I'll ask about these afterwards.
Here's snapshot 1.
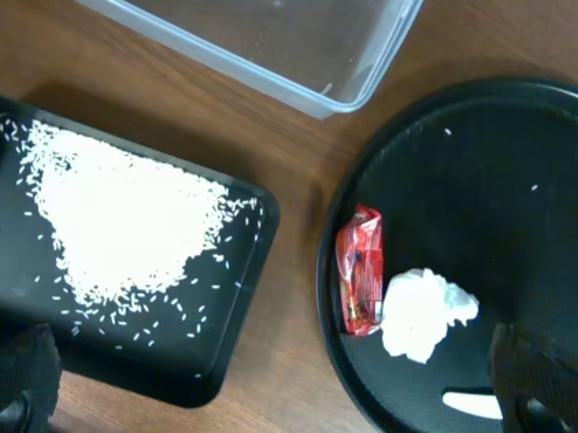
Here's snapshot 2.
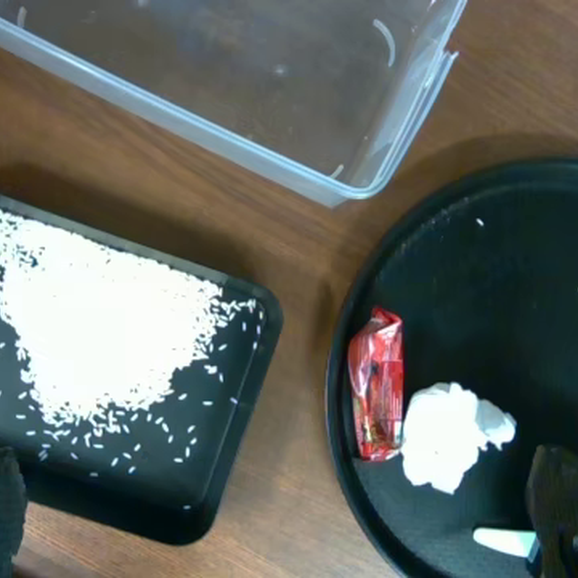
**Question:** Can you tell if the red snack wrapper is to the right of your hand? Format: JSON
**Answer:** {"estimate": true}

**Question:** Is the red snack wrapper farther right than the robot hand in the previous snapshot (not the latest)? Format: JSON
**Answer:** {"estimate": true}

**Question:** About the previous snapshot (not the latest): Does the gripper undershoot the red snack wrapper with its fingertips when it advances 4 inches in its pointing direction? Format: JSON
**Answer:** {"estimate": true}

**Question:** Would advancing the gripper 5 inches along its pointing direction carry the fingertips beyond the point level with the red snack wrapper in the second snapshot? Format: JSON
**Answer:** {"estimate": false}

